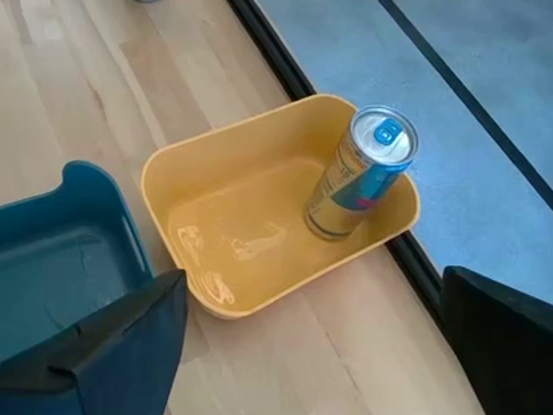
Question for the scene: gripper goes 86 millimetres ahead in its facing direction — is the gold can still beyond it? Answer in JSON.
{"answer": true}
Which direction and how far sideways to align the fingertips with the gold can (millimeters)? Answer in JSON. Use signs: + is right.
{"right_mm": 51}
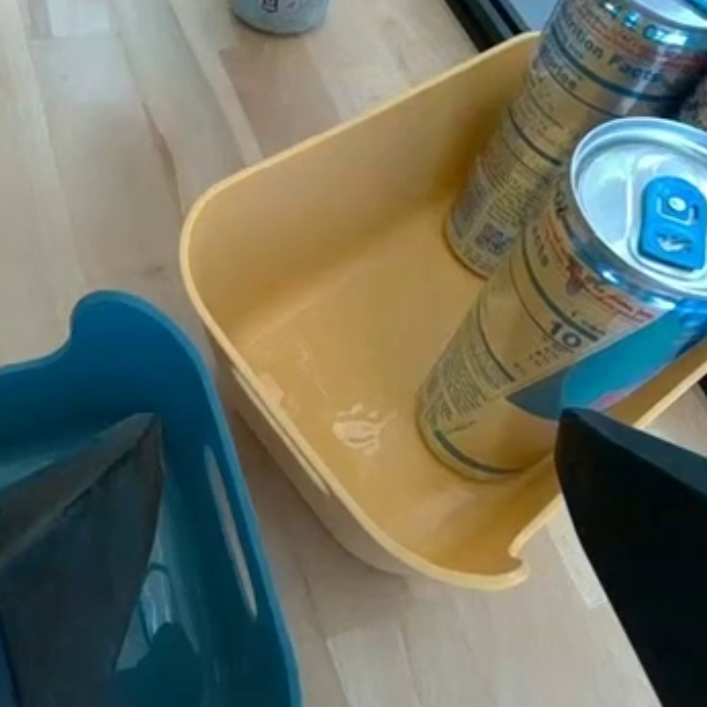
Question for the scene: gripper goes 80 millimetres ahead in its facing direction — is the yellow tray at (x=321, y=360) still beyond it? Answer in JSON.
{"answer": true}
